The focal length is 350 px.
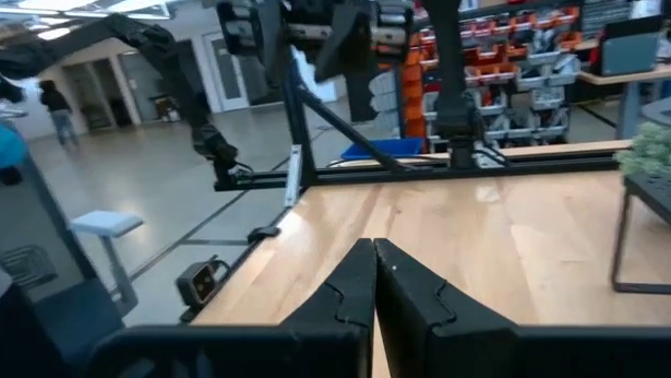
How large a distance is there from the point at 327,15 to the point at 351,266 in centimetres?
29.9

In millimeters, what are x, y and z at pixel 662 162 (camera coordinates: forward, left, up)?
(445, -417, 34)

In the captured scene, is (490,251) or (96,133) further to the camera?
(96,133)

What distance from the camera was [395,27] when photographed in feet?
1.032

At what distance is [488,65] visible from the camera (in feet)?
7.383

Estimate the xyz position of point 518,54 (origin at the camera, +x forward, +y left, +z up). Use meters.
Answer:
(2.138, -1.114, 0.818)

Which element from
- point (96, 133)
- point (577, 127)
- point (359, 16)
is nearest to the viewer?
point (359, 16)

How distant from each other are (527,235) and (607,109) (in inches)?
158.56

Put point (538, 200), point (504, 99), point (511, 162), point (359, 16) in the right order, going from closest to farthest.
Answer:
point (359, 16) → point (538, 200) → point (511, 162) → point (504, 99)

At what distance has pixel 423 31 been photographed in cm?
269.8

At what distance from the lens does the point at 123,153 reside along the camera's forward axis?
5.386 meters

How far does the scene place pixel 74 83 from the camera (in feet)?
15.537

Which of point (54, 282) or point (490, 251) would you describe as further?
point (54, 282)

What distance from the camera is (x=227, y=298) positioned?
0.506m

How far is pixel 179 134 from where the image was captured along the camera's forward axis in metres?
5.505

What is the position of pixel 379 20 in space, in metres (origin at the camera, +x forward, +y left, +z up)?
(0.310, -0.038, 0.147)

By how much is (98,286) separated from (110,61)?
4.779m

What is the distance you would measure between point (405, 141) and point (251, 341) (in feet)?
8.900

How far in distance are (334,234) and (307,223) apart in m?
0.083

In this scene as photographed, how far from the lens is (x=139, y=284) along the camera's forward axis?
2.155m

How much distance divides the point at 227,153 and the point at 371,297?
2.994 feet

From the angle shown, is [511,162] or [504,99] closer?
[511,162]

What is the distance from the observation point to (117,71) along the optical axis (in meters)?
4.896
